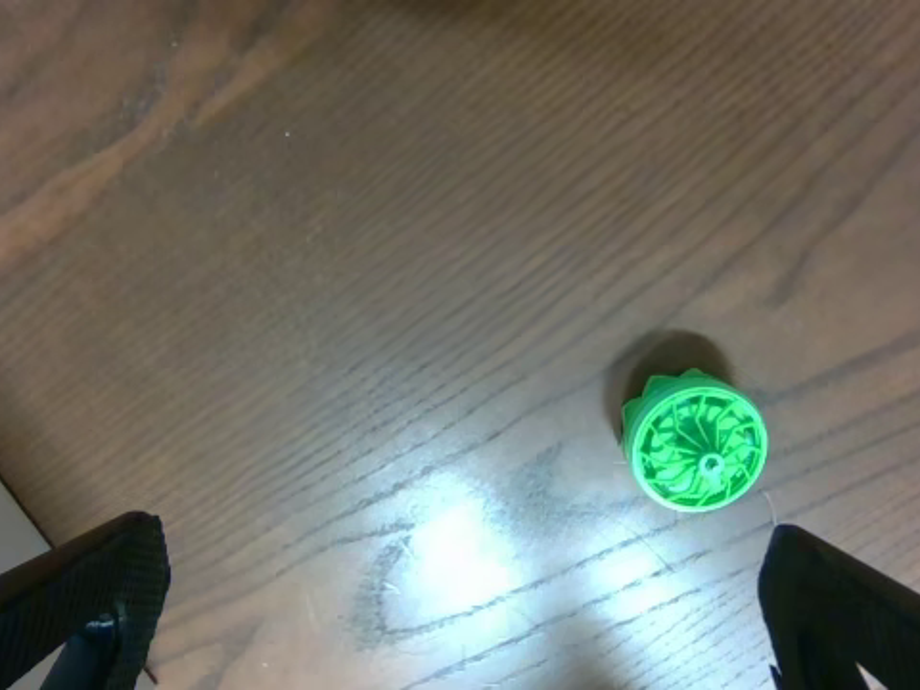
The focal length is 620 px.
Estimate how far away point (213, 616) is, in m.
0.280
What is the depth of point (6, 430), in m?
0.260
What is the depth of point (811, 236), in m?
0.235
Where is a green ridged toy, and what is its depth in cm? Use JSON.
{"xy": [692, 422], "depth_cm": 22.8}
